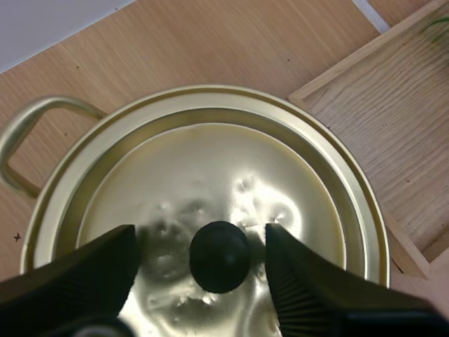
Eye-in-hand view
From the camera's viewpoint, the farther of the knob located at (219, 256) and the lid located at (211, 161) is the lid.
The width of the knob located at (219, 256) is 2.6 cm.
